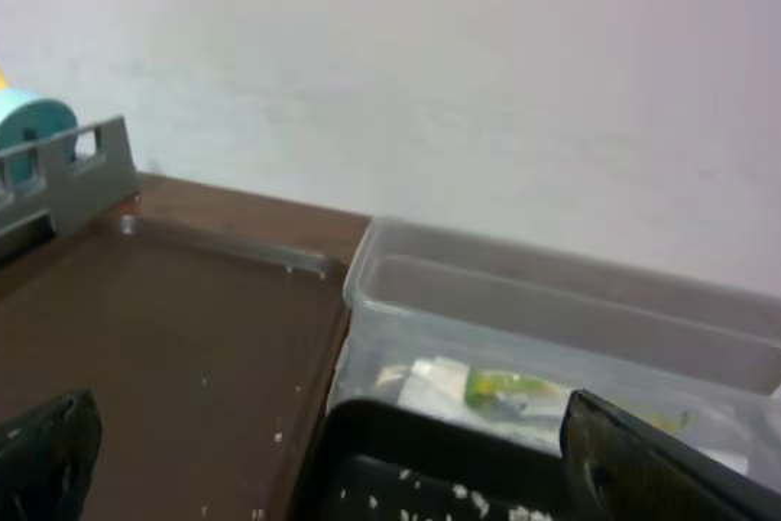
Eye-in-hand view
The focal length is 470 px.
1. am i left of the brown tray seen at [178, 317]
no
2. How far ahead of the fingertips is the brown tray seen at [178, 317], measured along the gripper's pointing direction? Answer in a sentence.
For the fingertips to be even with the brown tray seen at [178, 317], the arm must advance 26.6 centimetres.
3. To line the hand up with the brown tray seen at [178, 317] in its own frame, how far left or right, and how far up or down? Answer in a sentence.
To center the brown tray seen at [178, 317] on the tool axis, the gripper moves 12.4 centimetres left and 13.8 centimetres down.
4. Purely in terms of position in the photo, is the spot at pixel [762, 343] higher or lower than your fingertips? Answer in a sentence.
In the photo, the spot at pixel [762, 343] appears higher than the fingertips.
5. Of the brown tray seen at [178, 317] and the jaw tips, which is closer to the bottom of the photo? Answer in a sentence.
The jaw tips are closer to the bottom edge than the brown tray seen at [178, 317].
